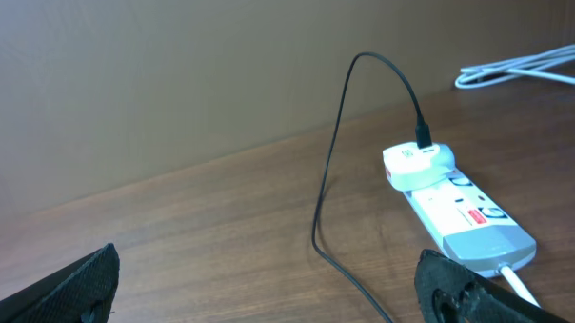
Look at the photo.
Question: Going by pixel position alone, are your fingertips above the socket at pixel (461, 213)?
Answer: no

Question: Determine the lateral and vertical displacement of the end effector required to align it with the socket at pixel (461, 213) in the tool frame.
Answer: 7.2 in right, then 4.1 in down

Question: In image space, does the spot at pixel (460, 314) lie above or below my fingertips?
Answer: below

